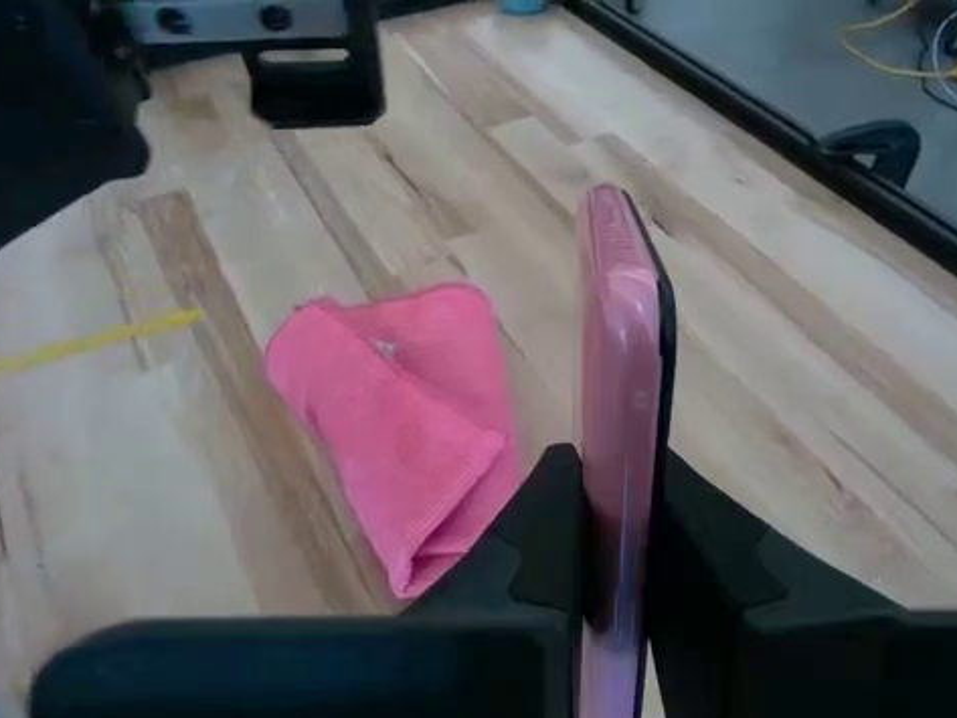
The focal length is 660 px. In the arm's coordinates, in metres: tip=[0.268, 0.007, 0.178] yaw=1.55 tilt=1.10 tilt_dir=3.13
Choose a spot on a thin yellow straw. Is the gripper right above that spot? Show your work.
Thin yellow straw: at (47, 348)
Going straight down, the gripper lands at: (611, 475)
Gap right in the picture ≈ -0.294 m
Gap up in the picture ≈ 0.189 m
Picture right, in the arm's axes = (cos(yaw), sin(yaw)) = (cos(1.55), sin(1.55)) = (0.021, 1.000)
Picture up, in the arm's axes = (-sin(yaw), cos(yaw)) = (-1.000, 0.021)
Move = gap right × picture right + gap up × picture up = -0.294 × (0.021, 1.000) + 0.189 × (-1.000, 0.021) = (-0.195, -0.290) m
Goal = tip + move = (0.268, 0.007) + (-0.195, -0.290) = (0.073, -0.283) m
Length of the move = √((-0.195)² + (-0.290)²) = 0.349 m
Lined up (within 0.02 m)? 0.349 ≥ 0.02, so no
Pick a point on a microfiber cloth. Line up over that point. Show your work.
Microfiber cloth: at (403, 423)
Going straight down, the gripper lands at: (611, 475)
Gap right in the picture ≈ -0.077 m
Gap up in the picture ≈ 0.118 m
Picture right, in the arm's axes = (cos(yaw), sin(yaw)) = (cos(1.55), sin(1.55)) = (0.021, 1.000)
Picture up, in the arm's axes = (-sin(yaw), cos(yaw)) = (-1.000, 0.021)
Move = gap right × picture right + gap up × picture up = -0.077 × (0.021, 1.000) + 0.118 × (-1.000, 0.021) = (-0.120, -0.075) m
Goal = tip + move = (0.268, 0.007) + (-0.120, -0.075) = (0.148, -0.068) m
Length of the move = √((-0.120)² + (-0.075)²) = 0.142 m
Lined up already (within 0.02 m)? 0.142 ≥ 0.02, so no
